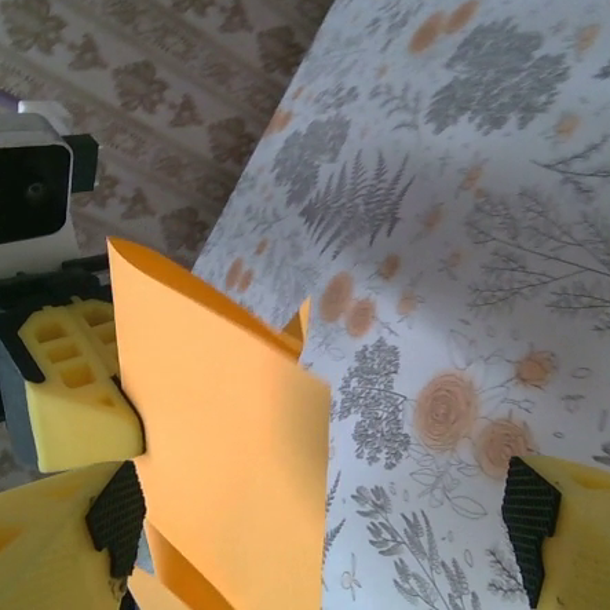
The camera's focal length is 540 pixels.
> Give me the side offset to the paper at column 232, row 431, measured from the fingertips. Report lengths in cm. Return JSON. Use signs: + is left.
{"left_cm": 2.2}
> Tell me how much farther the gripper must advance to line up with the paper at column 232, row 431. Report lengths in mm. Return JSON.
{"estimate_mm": 33}
